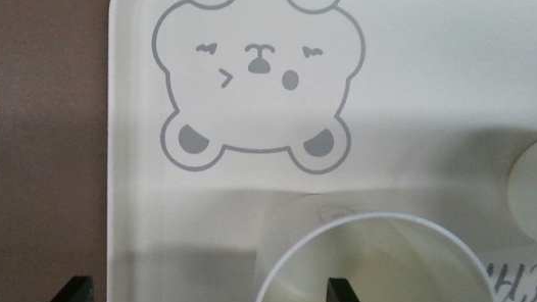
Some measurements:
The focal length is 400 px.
Splitting the image down the middle, would the right piece hold less or more of the cup than the left piece?
Answer:
more
After a left-right mirror of this image, would the cup sit in the right or left half?
Answer:
left
